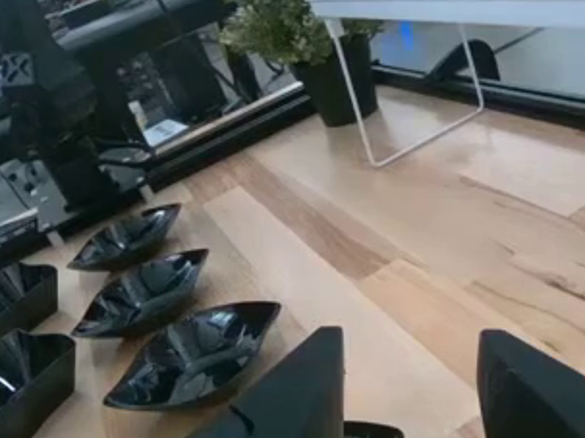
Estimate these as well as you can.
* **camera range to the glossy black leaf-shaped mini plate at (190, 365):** 36 centimetres
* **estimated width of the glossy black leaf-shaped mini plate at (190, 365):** 9 centimetres
